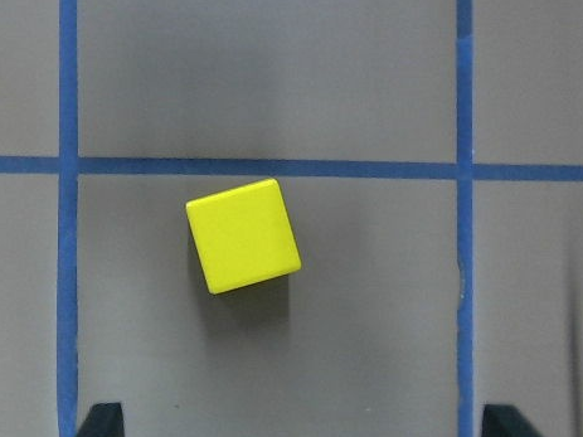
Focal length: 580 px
Check whether the width of the yellow block is under 2.4 cm.
no
Where along the depth axis is the yellow block, counting from the camera in cm? A rough figure will do.
30
